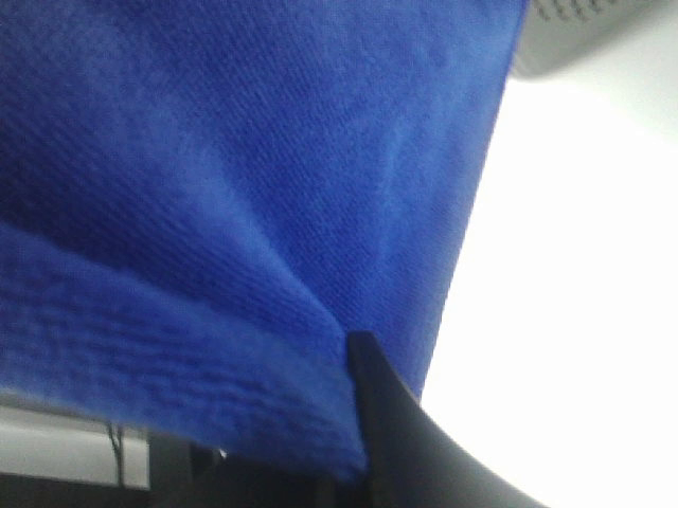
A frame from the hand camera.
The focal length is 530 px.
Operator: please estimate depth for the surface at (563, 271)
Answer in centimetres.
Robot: 34.3 centimetres
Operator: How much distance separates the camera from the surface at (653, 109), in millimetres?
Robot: 341 millimetres
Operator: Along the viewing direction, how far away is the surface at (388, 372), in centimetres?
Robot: 9.8 centimetres
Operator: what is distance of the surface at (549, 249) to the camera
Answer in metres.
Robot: 0.353 metres
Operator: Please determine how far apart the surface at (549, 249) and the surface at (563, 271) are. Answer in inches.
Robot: 0.7 inches
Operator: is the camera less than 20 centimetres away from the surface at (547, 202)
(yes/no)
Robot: no
